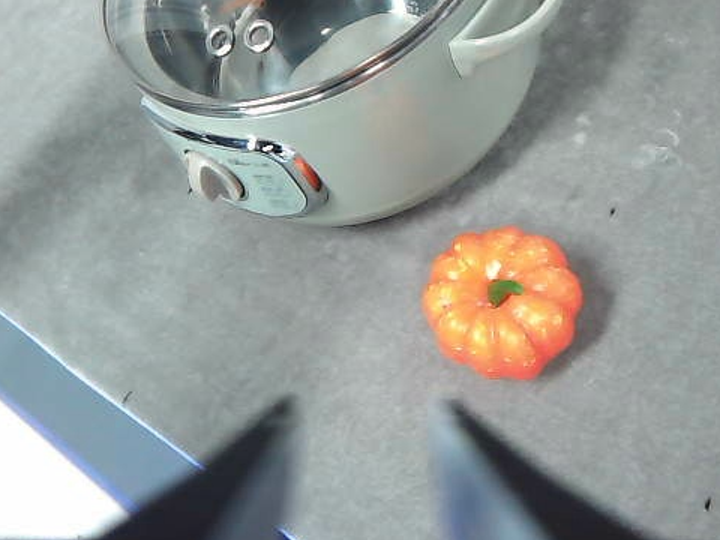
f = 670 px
the surface at (545, 21) depth estimate:
0.324 metres
farther from viewpoint the surface at (144, 357) vs the surface at (675, 263):
the surface at (144, 357)
depth order the surface at (626, 369) vs the surface at (383, 12) - farther:
the surface at (383, 12)
